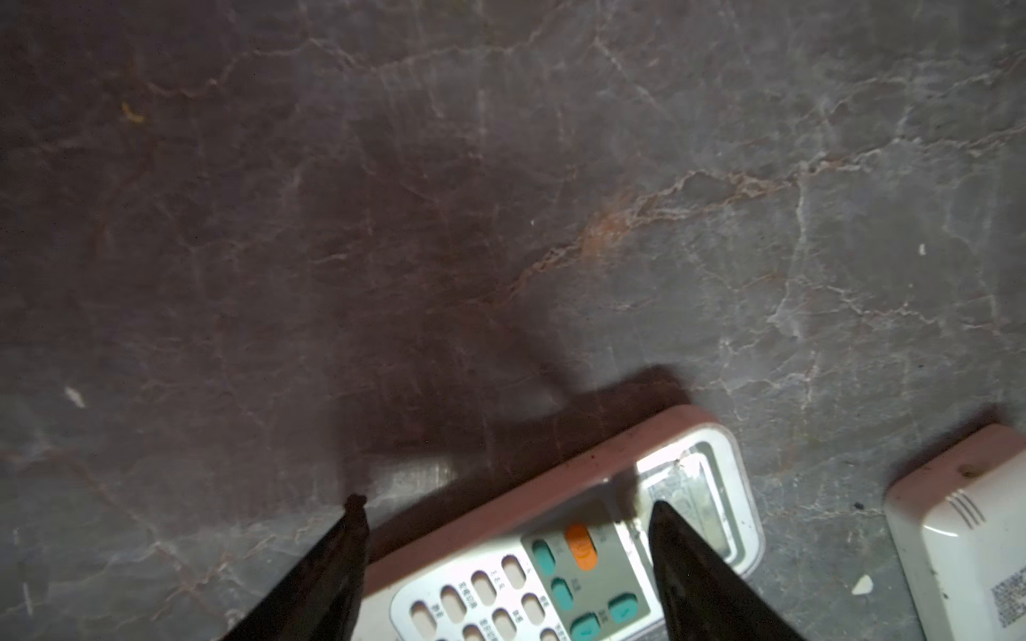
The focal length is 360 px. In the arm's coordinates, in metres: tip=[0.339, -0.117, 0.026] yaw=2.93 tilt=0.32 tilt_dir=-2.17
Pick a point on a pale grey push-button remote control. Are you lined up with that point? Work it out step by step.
Pale grey push-button remote control: pixel (554, 567)
Where the gripper would land: (501, 504)
Gap right in the image ≈ 0.015 m
Gap up in the image ≈ -0.017 m
Image right, in the arm's axes = (cos(yaw), sin(yaw)) = (cos(2.93), sin(2.93)) = (-0.978, 0.210)
Image up, in the arm's axes = (-sin(yaw), cos(yaw)) = (-0.210, -0.978)
Move = gap right × image right + gap up × image up = 0.015 × (-0.978, 0.210) + (-0.017) × (-0.210, -0.978) = (-0.011, 0.020) m
Target = tip + move = (0.339, -0.117) + (-0.011, 0.020) = (0.328, -0.097) m
Length of the move = √((-0.011)² + 0.020²) = 0.023 m
Lined up (within 0.02 m)? 0.023 ≥ 0.02, so no
